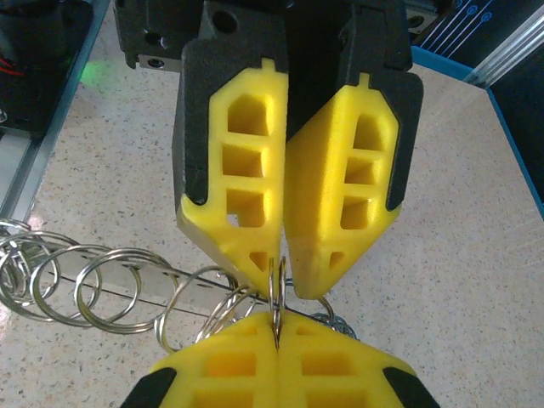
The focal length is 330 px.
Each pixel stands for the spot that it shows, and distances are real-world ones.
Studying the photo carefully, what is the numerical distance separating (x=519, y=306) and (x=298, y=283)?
467mm

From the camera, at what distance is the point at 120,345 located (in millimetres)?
255

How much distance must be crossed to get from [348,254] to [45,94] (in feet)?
1.15

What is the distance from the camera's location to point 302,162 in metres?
0.11

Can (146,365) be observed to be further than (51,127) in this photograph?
No

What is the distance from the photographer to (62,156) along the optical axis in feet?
1.00

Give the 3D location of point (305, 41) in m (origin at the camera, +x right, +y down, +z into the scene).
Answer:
(0.010, -0.050, 0.100)

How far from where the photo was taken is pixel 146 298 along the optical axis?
27.6 cm

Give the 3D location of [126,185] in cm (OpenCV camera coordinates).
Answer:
(-14.0, -2.1, 31.5)

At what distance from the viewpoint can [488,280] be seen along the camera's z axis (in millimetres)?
436

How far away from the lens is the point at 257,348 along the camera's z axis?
0.231 ft

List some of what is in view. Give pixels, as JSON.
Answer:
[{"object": "keyring", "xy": [276, 289]}]

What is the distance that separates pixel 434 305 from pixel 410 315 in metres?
0.04

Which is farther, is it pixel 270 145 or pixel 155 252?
pixel 155 252

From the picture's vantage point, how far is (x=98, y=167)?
0.31 metres

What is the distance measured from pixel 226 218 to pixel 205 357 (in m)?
0.03

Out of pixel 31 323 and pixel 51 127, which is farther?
pixel 51 127

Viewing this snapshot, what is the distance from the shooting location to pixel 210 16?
0.262 feet
